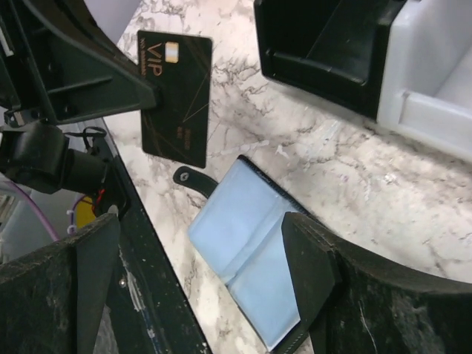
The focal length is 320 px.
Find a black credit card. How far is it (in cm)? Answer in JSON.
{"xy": [175, 55], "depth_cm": 19.6}
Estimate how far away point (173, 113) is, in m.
0.214
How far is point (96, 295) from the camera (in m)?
0.115
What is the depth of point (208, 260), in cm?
31.0
